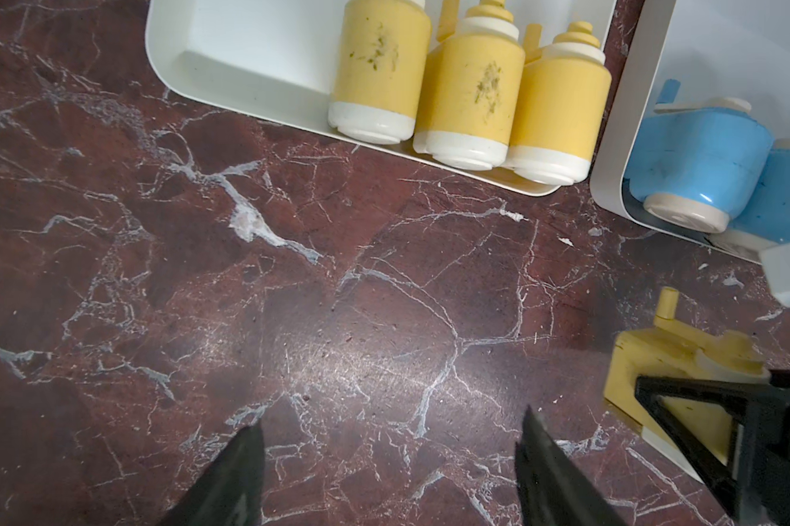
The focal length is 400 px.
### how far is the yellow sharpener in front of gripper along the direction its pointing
13.5 centimetres

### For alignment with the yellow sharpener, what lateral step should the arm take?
Right by 18.7 centimetres

